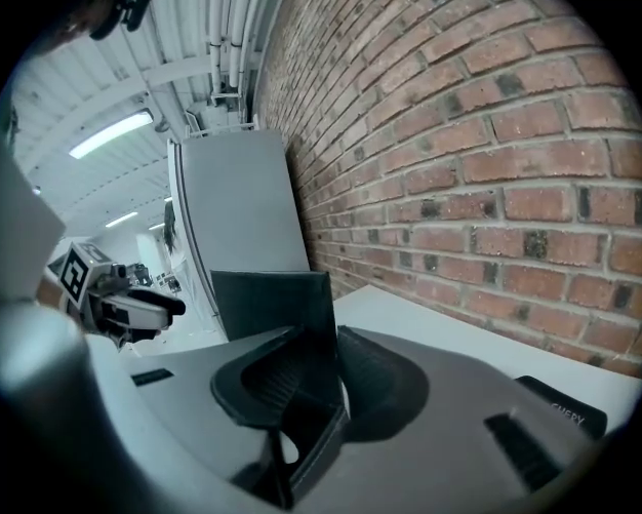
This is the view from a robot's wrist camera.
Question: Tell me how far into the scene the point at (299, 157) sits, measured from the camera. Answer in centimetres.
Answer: About 69 centimetres.

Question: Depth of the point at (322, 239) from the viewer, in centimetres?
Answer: About 74 centimetres.

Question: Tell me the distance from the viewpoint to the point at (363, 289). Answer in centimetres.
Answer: About 49 centimetres.

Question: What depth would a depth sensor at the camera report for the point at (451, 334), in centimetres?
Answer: About 23 centimetres.

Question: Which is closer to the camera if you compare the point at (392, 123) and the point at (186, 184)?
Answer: The point at (392, 123).

